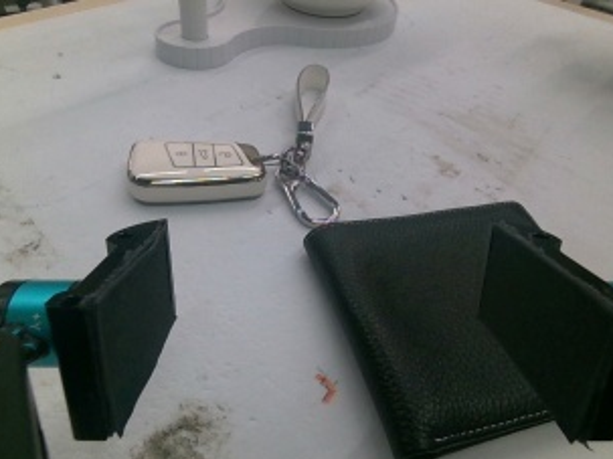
The black leather wallet at (399,265) sits 18.5 centimetres from the camera.
Physically, the fob at (179,170) is about 6.5 centimetres in length.
The photo places the fob at (179,170) at a depth of 21.2 centimetres.
